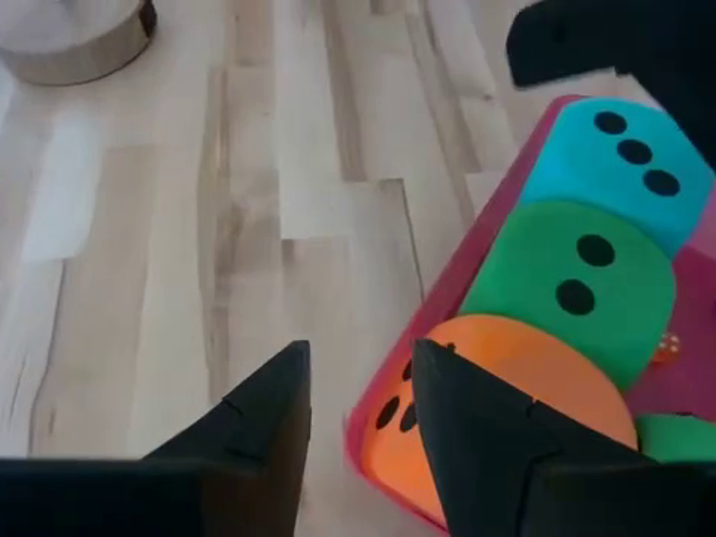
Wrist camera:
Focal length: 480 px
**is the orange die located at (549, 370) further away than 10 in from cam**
no

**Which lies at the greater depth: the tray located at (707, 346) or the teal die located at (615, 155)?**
Looking at the tray located at (707, 346) and the teal die located at (615, 155), the one further back is the tray.

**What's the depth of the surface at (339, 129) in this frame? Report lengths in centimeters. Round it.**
The surface at (339, 129) is at a depth of 37 cm.

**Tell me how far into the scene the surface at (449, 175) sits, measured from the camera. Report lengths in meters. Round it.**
From the lens, the surface at (449, 175) is about 0.35 m away.

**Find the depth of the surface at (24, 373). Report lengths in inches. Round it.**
The distance between the lens and the surface at (24, 373) is 11 in.

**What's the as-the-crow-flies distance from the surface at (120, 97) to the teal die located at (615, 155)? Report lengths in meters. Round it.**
The teal die located at (615, 155) lies at a distance from the surface at (120, 97) of about 0.35 m.

